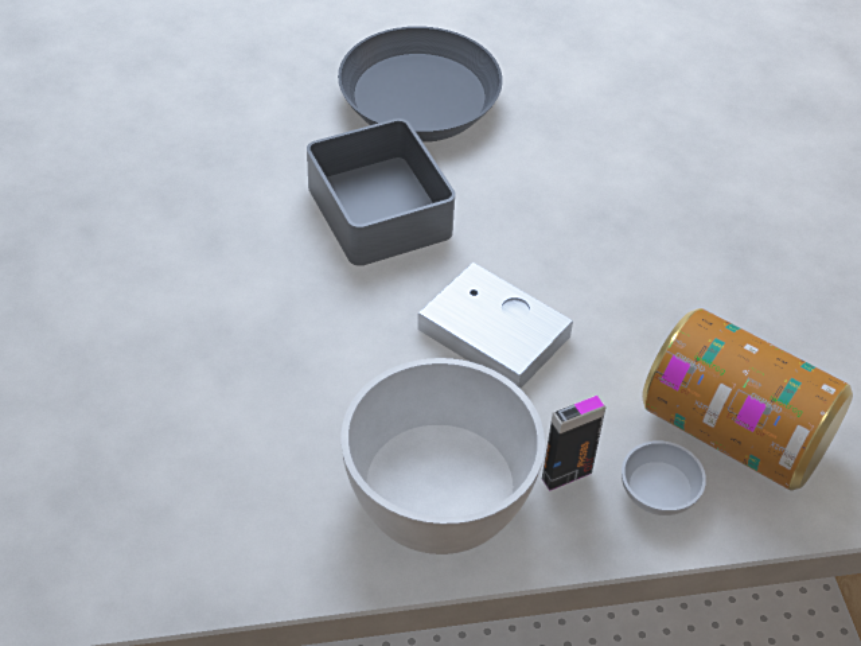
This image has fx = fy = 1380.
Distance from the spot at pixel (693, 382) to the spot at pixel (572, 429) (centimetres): 8.4 cm
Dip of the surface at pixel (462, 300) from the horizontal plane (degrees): 1 degree
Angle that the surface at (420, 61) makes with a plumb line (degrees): 89 degrees
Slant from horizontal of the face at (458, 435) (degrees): 1 degree
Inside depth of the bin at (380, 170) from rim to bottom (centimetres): 3.6 cm
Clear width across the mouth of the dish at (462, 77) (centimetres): 12.4 cm
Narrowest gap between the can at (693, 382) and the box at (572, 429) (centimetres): 4.4 cm
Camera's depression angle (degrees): 49 degrees
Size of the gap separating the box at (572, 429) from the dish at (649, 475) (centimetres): 1.7 cm
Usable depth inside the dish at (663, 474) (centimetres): 1.3 cm
